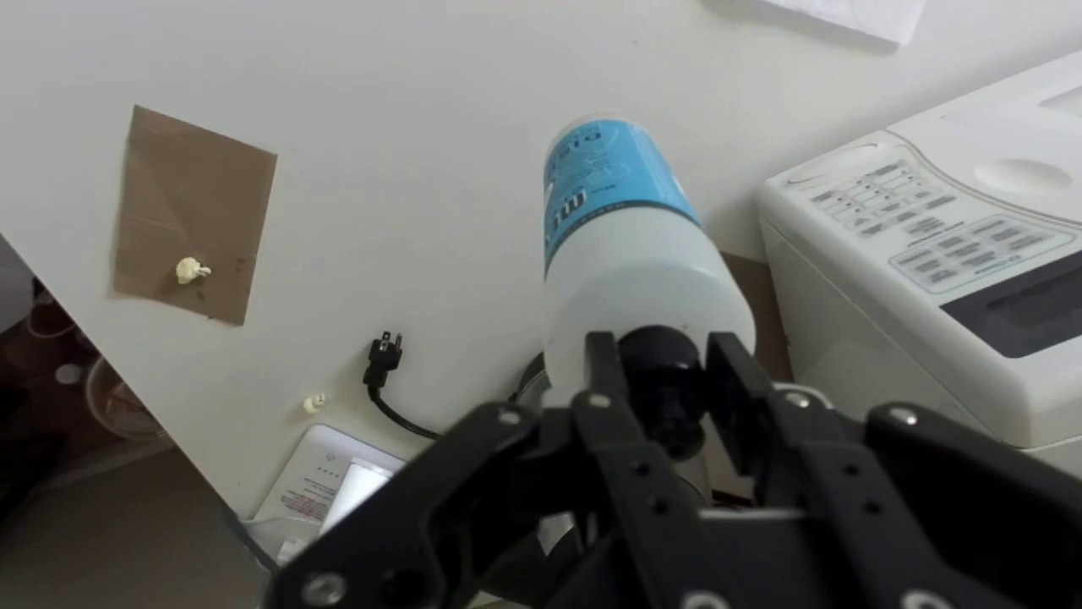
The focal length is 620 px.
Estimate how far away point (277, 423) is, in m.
0.593
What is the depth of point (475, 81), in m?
0.457
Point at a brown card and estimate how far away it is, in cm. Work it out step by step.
Location: (197, 174)
Opposite edges: (122, 202), (261, 230)
Apparent size = √((261 - 122)² + (230 - 202)²) = 142 px
Real size ≈ 10.7 cm
Depth = focal length · real size / apparent size = 620 · 10.7 / 142 = 46.7 cm
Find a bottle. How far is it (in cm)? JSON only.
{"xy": [636, 271], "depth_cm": 17.0}
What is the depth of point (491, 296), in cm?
53.8
